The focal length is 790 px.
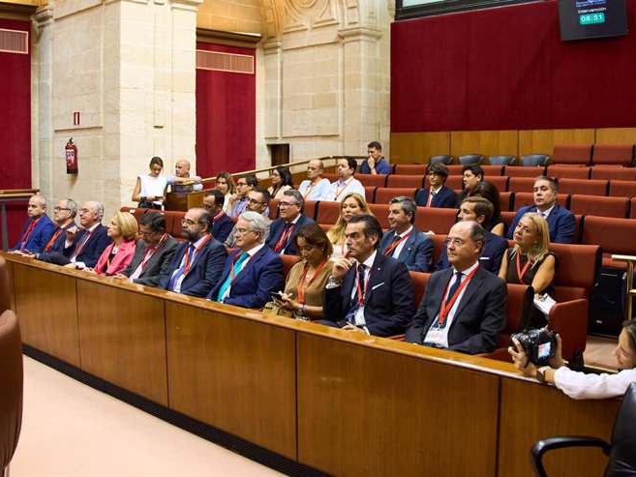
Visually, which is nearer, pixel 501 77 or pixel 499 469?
pixel 499 469

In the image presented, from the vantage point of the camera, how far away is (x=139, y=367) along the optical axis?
159 inches

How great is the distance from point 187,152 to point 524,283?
5.88 meters

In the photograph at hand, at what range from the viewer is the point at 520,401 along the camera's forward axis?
2.40 metres

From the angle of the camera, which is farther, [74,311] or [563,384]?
[74,311]

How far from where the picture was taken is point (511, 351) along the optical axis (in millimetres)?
2422

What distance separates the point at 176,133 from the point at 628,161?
505 centimetres

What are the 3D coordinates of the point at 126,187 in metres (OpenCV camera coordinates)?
(-2.14, -0.57, 8.87)

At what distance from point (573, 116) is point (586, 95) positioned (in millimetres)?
281

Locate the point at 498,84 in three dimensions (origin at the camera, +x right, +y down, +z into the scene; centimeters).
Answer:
(227, -194, 1001)

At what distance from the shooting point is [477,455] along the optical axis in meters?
2.50

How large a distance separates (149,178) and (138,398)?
473 cm

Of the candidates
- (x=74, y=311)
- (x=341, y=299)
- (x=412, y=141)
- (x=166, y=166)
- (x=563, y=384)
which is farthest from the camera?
(x=412, y=141)

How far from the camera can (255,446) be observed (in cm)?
333

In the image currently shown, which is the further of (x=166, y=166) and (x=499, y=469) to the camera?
(x=166, y=166)

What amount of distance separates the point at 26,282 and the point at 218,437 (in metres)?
2.32

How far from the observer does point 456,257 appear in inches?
131

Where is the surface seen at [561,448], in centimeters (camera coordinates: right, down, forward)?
(70, 60, 227)

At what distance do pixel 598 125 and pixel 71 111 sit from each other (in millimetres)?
6287

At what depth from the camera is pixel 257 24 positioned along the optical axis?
467 inches

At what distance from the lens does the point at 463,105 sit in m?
10.3

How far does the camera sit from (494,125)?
1008 centimetres

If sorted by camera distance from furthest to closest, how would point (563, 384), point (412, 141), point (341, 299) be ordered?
point (412, 141)
point (341, 299)
point (563, 384)
